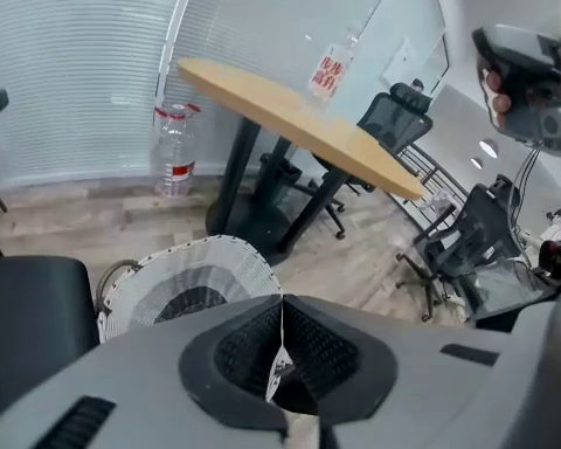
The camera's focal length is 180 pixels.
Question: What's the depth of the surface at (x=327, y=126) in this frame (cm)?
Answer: 33.8 centimetres.

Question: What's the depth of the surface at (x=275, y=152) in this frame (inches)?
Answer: 38.8 inches.

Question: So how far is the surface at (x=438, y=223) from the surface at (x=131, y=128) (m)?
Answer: 3.206 metres.

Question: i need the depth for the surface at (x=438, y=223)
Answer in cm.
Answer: 189.9 centimetres.

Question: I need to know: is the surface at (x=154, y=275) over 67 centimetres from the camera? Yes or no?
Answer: No.

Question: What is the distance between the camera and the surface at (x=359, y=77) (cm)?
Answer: 108.4 centimetres.

